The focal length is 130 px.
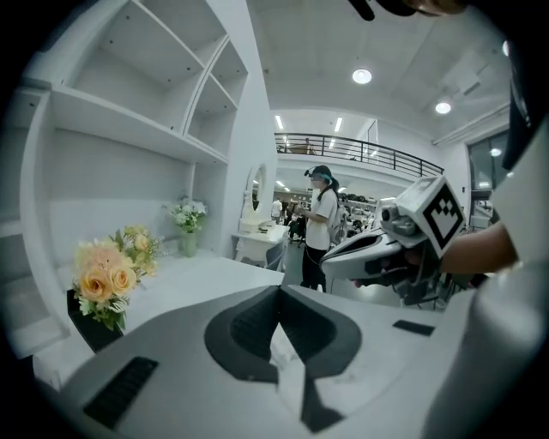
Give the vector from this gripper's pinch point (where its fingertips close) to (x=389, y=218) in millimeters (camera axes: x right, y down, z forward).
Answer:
(147, -56, 33)

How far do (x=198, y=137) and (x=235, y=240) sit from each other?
0.989m

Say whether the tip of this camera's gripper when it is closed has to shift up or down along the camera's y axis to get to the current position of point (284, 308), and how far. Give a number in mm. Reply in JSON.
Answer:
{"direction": "down", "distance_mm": 19}

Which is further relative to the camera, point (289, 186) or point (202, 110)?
point (289, 186)

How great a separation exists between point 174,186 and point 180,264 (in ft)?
1.338

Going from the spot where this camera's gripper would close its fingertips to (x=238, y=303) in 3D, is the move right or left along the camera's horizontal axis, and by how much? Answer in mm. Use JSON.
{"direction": "left", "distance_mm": 31}

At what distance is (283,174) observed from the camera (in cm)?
441.7

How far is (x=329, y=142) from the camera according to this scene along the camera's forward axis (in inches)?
155.53

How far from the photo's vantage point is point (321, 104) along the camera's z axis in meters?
3.634

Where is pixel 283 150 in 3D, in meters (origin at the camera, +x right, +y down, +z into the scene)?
(0.298, -2.591, 4.472)

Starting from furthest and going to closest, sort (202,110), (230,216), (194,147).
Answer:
(230,216) → (202,110) → (194,147)

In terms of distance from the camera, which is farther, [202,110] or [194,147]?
[202,110]

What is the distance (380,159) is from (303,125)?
126.64 inches

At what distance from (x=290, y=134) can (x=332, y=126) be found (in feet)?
6.028

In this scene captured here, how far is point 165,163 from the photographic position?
19.42 inches

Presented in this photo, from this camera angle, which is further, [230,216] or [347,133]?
[347,133]

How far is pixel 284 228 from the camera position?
1.858 m

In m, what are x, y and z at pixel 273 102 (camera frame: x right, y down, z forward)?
(-0.086, -4.411, 3.859)

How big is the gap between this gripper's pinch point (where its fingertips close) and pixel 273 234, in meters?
1.318

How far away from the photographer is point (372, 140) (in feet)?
12.907

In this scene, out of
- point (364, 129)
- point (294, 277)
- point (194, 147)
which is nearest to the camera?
point (194, 147)

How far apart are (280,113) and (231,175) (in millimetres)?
5257

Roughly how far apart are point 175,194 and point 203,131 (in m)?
0.406

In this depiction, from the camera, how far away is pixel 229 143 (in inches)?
23.50

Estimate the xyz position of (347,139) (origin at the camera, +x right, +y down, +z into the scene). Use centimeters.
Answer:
(254.2, -283.7, 376.6)

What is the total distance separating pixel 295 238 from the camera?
410.1 centimetres

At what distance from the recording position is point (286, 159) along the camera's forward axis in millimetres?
4082
